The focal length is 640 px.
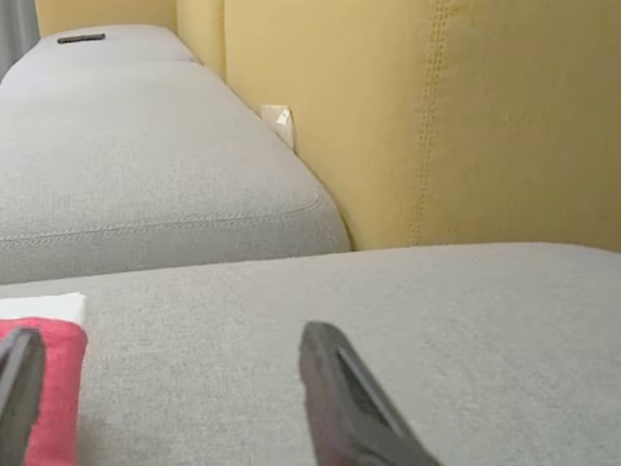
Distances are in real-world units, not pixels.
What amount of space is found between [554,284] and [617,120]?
0.263 m

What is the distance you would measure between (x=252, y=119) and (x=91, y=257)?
1.475 feet

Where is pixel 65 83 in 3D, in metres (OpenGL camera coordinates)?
(-0.471, 0.295, -1.199)

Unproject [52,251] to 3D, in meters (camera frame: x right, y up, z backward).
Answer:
(-0.255, -0.016, -0.602)

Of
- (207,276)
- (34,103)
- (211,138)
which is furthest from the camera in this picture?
(34,103)

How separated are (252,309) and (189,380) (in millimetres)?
87

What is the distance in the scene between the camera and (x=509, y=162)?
63.6 centimetres

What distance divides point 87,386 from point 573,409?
0.732 ft

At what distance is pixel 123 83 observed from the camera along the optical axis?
1178 millimetres

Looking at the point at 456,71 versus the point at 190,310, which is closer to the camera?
the point at 190,310

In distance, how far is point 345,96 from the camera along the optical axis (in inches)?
29.59

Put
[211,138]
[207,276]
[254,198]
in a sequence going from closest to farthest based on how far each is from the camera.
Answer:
[207,276] < [254,198] < [211,138]

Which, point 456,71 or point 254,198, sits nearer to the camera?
point 456,71

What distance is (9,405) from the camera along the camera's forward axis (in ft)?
0.270

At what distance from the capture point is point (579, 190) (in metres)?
0.663

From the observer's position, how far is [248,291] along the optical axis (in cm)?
40.9

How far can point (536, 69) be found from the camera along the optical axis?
606 mm

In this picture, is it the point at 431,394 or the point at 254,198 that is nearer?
the point at 431,394

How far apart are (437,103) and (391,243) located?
0.145 m

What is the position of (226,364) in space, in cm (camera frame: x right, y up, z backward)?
(-4.2, -6.7, -31.8)

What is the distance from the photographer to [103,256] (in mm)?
614

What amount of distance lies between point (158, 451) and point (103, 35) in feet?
6.421

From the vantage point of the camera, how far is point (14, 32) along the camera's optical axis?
3.369m
